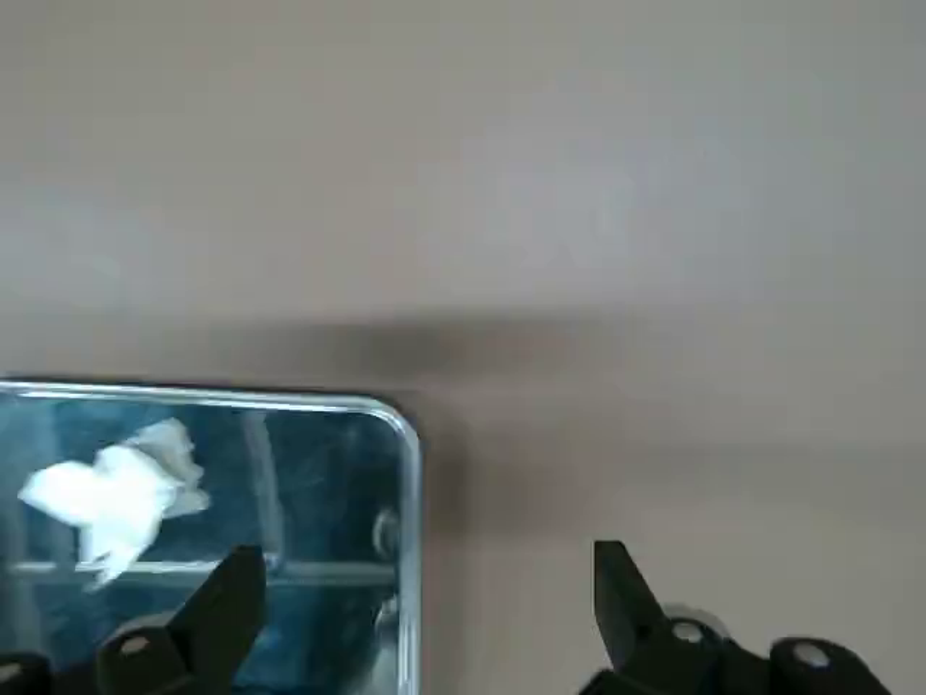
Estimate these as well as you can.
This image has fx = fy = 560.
Can you tell how far the emptied metal tray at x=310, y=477 is from the camera? Tell me briefly. 279 mm, roughly.
Lateral shift needed to align the end effector with the emptied metal tray? Tell me briefly. Estimate: 69 mm left.
